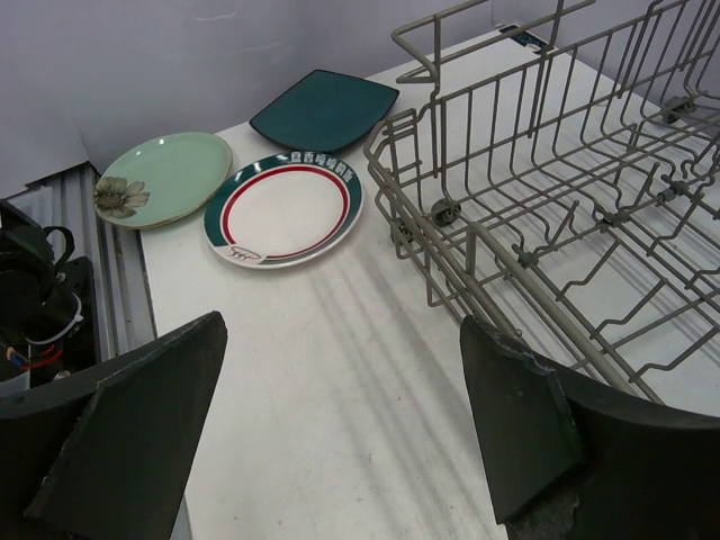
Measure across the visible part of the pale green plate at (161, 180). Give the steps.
Actual size ≈ 19.5 cm
Edge pixels: (95, 204), (230, 156)
Size in pixels = √((230 − 95)² + (204 − 156)²) = 143 px
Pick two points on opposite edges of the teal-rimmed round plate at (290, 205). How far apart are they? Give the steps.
Actual size ≈ 19.6 cm
Edge pixels: (208, 238), (359, 181)
Size in pixels = √((359 − 208)² + (238 − 181)²) = 161 px
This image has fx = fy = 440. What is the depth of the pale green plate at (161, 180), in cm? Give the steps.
Distance = focal length × actual size / size in pixels = 440 × 19.5 / 143 = 60.0 cm
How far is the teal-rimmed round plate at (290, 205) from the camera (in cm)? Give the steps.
Distance = focal length × actual size / size in pixels = 440 × 19.6 / 161 = 53.6 cm
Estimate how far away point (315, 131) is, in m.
0.63
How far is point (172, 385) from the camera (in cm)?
10.7
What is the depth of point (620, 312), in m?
0.41
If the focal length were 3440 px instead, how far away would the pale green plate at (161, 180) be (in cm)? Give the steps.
Distance = focal length × actual size / size in pixels = 3440 × 19.5 / 143 = 469.1 cm
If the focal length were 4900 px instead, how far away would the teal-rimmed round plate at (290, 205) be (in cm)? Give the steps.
Distance = focal length × actual size / size in pixels = 4900 × 19.6 / 161 = 596.5 cm
